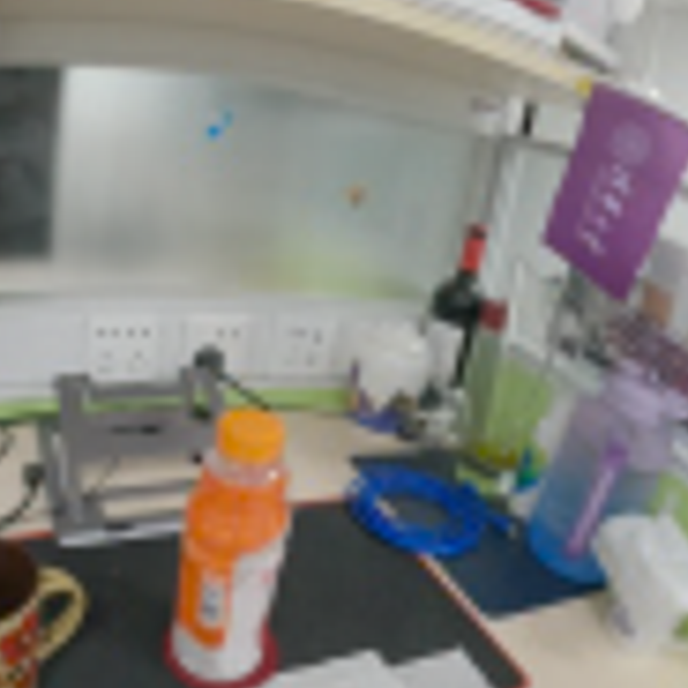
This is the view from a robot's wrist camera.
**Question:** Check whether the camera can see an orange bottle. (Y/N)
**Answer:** Y

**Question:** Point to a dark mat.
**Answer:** (115, 684)

